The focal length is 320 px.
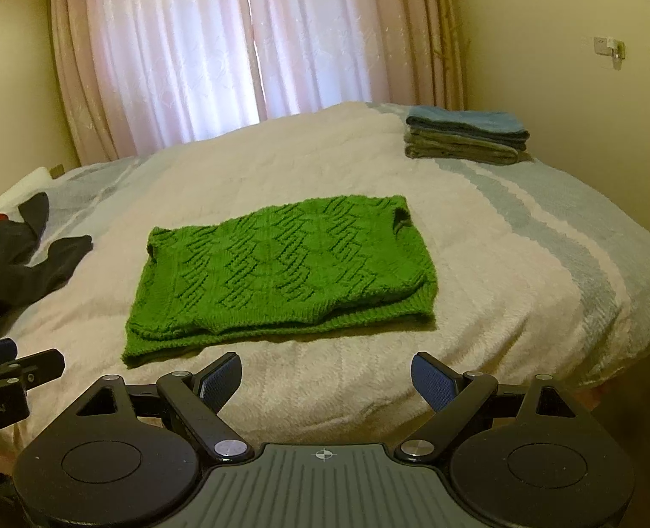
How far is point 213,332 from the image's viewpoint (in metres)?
0.30

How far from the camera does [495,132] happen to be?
2.005ft

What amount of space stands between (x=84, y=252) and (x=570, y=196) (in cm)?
101.5

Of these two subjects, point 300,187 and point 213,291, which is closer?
point 213,291

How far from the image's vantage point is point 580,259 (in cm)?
29.2

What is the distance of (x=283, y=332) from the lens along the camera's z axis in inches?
11.33

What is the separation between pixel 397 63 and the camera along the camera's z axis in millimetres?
1694

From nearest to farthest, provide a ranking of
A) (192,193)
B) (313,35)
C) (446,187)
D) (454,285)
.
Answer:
(454,285)
(446,187)
(192,193)
(313,35)

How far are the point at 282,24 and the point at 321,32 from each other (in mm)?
240

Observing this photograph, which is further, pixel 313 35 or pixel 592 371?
pixel 313 35

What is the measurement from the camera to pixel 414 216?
1.541 feet

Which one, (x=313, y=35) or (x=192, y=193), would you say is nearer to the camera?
(x=192, y=193)

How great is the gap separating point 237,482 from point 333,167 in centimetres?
71.7

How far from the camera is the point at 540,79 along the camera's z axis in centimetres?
116.0

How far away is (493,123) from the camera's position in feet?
2.12

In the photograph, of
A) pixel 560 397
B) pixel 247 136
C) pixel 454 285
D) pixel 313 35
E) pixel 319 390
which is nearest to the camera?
pixel 560 397

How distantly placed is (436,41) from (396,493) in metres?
2.27

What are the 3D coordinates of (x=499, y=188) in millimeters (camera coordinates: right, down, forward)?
(319, -143, 510)

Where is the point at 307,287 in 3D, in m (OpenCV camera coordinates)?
(-0.019, 0.025, 0.333)

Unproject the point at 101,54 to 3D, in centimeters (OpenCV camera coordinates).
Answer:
(-138.3, -133.3, 126.8)

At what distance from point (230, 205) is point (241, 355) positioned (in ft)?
1.38

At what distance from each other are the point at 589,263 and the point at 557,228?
4.26 inches

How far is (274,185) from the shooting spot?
26.65 inches
